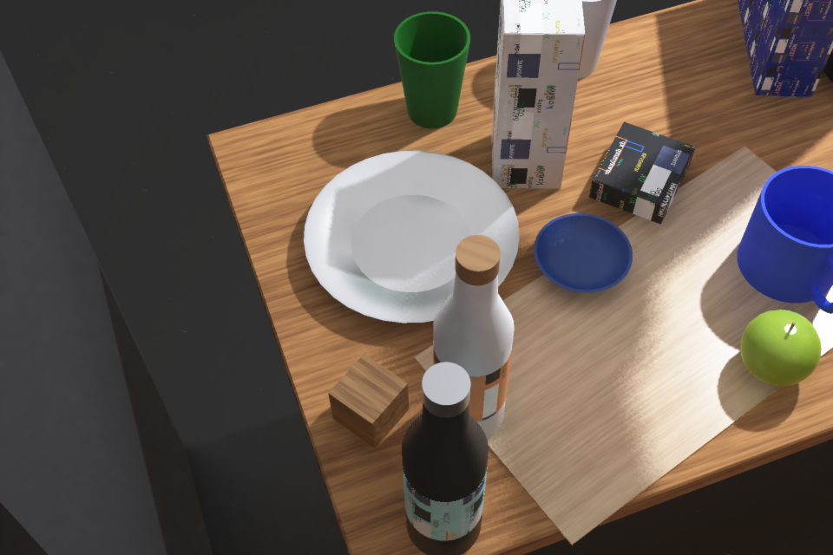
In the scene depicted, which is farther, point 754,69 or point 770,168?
point 754,69

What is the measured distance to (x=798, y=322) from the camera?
850mm

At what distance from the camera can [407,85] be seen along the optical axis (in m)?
1.016

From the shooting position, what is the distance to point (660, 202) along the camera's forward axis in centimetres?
96.2

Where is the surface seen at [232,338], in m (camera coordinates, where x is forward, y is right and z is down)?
(1.671, -0.301, 0.100)

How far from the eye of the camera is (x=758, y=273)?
92.2 cm

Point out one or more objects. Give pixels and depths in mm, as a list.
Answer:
- plate (403,231): 980 mm
- block (369,401): 830 mm

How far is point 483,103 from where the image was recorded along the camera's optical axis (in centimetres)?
107.9

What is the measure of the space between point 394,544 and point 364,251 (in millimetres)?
286

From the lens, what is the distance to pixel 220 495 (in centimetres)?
151.7

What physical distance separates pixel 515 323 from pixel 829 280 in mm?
280

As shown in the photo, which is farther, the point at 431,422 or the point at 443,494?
the point at 443,494

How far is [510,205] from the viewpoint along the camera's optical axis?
38.39 inches

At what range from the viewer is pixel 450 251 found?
966 millimetres

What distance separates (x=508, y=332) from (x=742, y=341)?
24.5 centimetres

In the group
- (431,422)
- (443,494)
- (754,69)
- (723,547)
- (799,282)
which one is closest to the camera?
(431,422)

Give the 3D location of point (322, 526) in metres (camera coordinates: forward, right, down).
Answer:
(1.487, -0.137, 0.363)

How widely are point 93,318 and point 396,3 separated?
1336 millimetres
